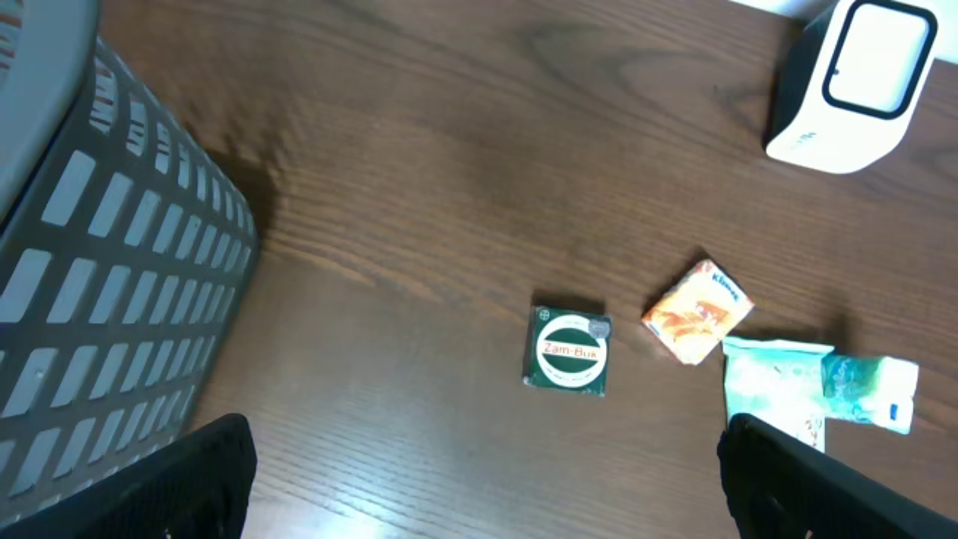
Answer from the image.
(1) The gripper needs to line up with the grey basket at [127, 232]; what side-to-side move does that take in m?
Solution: 0.155 to the left
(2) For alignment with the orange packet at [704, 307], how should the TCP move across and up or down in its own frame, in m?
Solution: 0.179 to the right and 0.126 down
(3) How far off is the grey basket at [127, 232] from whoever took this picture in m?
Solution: 0.212
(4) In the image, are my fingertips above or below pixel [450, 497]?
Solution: above
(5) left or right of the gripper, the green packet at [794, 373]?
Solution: right
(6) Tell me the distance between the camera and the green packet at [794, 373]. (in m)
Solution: 0.386
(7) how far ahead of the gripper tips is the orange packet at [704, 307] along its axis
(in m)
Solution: 0.266
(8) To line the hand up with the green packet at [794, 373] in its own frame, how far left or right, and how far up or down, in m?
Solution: 0.250 to the right and 0.172 down
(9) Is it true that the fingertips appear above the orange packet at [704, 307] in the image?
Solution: no
